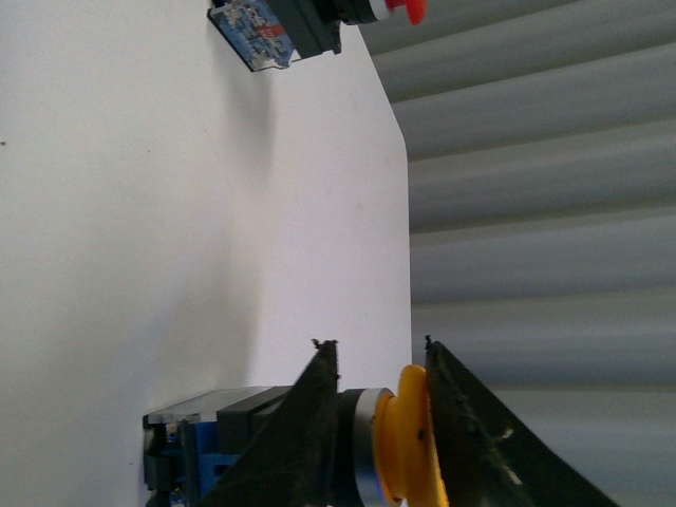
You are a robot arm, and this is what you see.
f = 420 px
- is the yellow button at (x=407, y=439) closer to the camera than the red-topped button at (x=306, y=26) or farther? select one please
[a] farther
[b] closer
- b
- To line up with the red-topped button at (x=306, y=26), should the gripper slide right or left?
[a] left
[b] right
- a
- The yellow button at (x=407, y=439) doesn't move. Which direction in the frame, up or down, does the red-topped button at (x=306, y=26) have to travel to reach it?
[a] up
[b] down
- b
